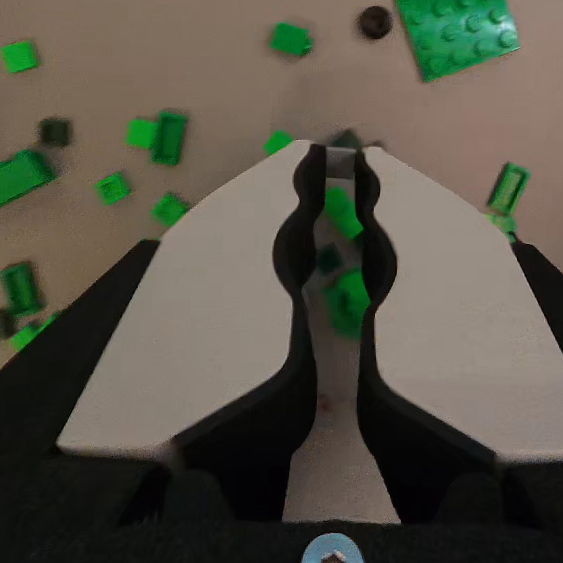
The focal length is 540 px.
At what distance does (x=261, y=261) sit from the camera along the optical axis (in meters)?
0.092

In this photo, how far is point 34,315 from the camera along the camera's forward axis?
0.189 m

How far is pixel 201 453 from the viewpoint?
0.069 m

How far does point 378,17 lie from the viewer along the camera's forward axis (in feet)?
0.506

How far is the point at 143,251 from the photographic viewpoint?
96 mm

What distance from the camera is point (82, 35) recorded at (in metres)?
0.166

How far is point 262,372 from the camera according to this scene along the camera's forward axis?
2.97 inches

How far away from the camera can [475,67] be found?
161 millimetres
